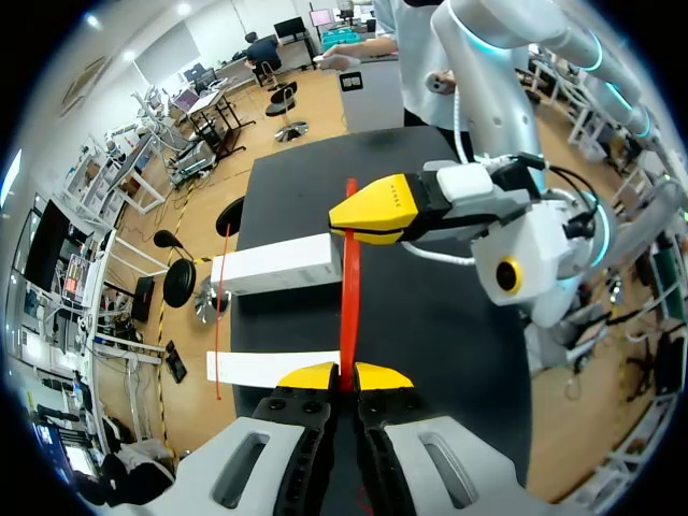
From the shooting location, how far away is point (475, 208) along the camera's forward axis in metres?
0.12

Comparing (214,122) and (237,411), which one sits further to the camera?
(214,122)

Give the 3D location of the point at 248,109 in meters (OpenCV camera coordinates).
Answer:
(-1.545, -2.419, 2.636)

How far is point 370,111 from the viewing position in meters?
1.48

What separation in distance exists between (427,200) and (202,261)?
6.334 feet

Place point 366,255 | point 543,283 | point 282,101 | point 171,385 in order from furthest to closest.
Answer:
point 282,101, point 171,385, point 366,255, point 543,283

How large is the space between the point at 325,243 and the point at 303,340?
214mm

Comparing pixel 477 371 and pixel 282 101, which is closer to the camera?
pixel 477 371

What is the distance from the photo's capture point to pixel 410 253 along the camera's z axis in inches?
19.95

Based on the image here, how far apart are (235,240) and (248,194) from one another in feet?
3.62

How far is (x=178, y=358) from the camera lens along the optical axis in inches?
51.31

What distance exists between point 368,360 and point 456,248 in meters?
0.32

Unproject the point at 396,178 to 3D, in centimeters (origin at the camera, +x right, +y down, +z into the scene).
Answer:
(2.6, -4.9, 12.0)

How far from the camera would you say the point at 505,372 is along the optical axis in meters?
0.37

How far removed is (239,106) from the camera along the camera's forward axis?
2780 millimetres

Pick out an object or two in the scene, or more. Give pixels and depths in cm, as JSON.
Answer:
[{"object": "red strap", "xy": [348, 290], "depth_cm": 12.4}]

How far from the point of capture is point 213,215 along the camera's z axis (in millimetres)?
1806

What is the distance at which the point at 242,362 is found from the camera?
0.36 m
